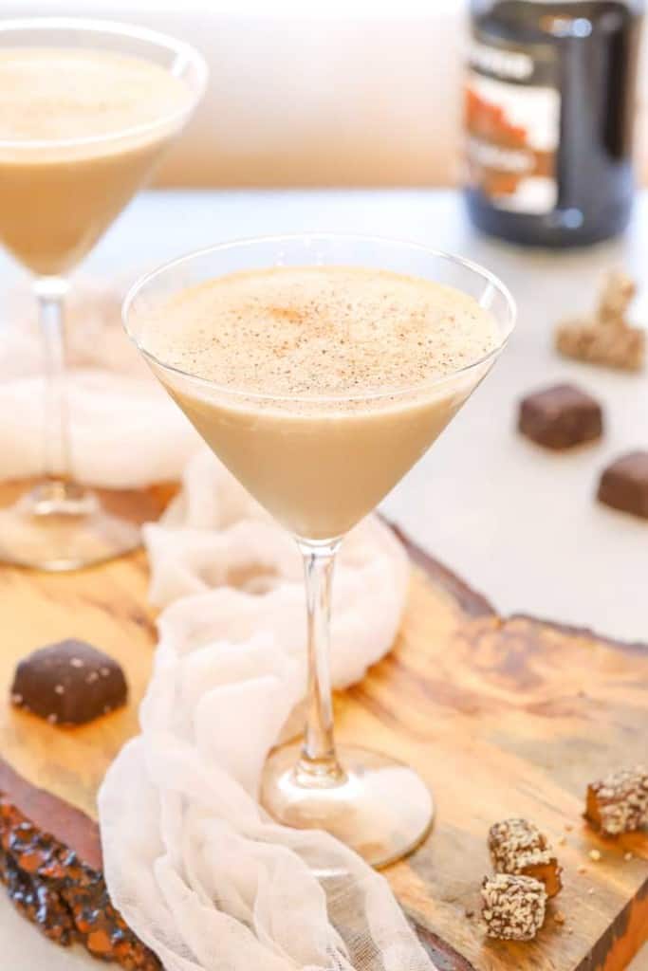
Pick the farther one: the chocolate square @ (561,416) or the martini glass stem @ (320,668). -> I think the chocolate square.
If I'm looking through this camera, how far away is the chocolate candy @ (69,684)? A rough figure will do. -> About 813 millimetres.
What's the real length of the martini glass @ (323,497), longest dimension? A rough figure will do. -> Best guess, 175 millimetres.
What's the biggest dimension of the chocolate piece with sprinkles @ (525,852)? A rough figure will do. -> Roughly 25 millimetres at its longest.
